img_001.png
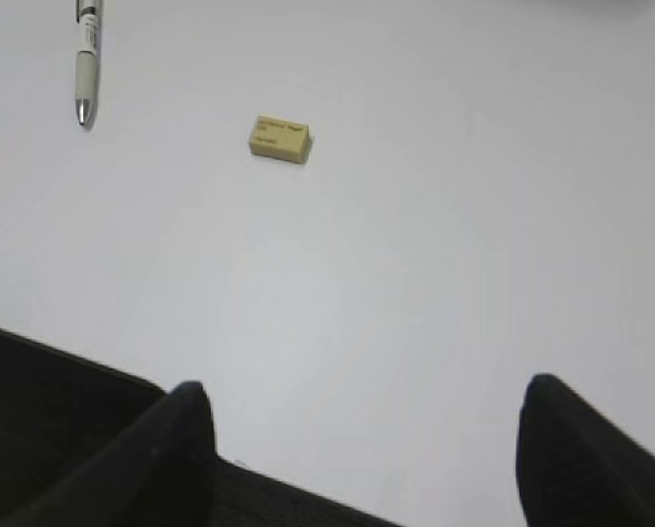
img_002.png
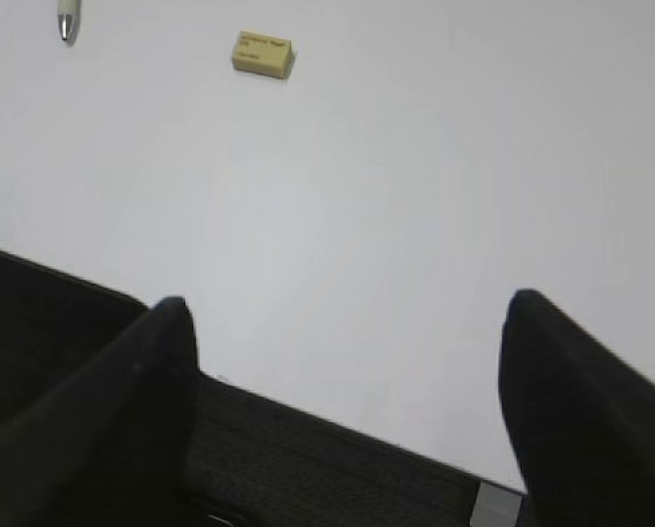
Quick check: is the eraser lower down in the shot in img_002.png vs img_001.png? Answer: no
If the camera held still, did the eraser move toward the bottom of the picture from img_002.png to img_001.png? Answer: yes
